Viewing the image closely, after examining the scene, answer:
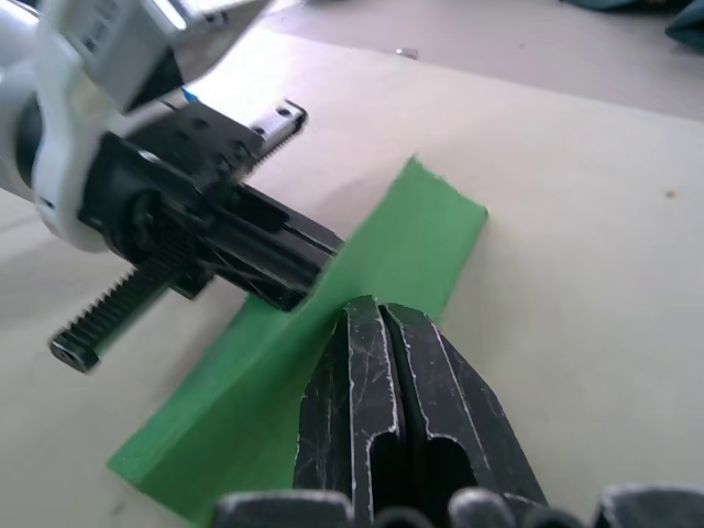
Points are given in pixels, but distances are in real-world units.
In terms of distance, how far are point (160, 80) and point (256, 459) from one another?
0.10 m

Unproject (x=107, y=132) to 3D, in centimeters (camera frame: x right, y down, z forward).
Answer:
(-7.6, -4.0, 13.2)

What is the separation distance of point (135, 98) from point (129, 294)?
5.8 centimetres

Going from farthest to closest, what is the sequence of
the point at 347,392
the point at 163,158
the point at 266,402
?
the point at 163,158, the point at 266,402, the point at 347,392

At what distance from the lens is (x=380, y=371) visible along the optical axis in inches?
2.60

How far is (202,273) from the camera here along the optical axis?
155mm

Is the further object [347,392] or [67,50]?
[67,50]

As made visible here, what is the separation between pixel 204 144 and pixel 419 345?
0.11 m

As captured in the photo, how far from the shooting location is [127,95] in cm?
11.4

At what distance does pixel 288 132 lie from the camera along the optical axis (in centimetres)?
18.7

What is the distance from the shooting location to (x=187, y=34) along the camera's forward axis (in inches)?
3.93

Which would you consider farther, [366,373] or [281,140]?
[281,140]

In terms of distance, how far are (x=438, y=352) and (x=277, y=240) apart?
0.09 m

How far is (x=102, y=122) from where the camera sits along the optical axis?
5.11 inches

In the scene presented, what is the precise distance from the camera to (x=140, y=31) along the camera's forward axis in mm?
100

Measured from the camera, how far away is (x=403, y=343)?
0.236 feet

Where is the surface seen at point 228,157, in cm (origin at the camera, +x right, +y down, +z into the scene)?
(-4.2, -3.5, 14.7)

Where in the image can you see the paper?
(418, 235)
